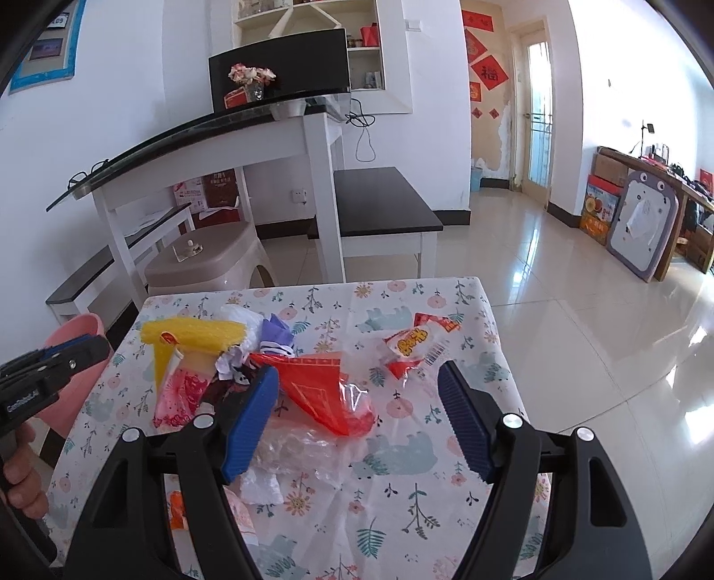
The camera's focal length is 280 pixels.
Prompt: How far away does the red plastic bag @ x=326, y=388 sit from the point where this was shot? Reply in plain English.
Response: Approximately 16.8 centimetres.

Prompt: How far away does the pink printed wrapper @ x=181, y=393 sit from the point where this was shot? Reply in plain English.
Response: Approximately 18.0 centimetres.

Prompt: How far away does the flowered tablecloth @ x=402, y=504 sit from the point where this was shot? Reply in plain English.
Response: Approximately 15.0 centimetres.

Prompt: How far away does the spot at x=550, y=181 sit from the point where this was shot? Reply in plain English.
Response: Approximately 187.6 centimetres.

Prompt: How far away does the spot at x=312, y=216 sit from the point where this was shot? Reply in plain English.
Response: Approximately 172.7 centimetres.

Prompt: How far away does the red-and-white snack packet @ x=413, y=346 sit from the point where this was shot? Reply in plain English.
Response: Approximately 22.3 centimetres.

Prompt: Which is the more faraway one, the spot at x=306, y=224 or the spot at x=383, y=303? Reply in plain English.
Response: the spot at x=306, y=224

